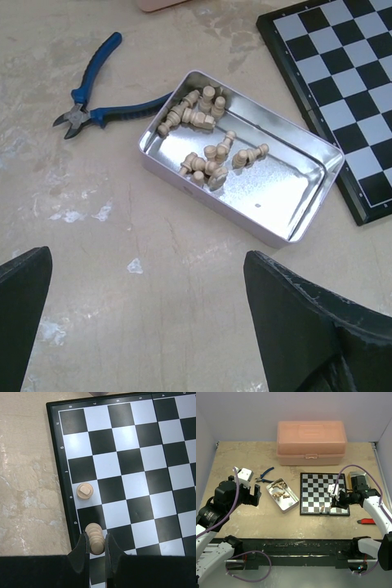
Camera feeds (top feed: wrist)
Sideways adjustment for the shiny metal tin at (271, 204)? (in millimeters) Roughly is fine.
right by 128 mm
Depth of the shiny metal tin at (271, 204) from the viewer? (in millimeters) Roughly is fine.
roughly 398 mm
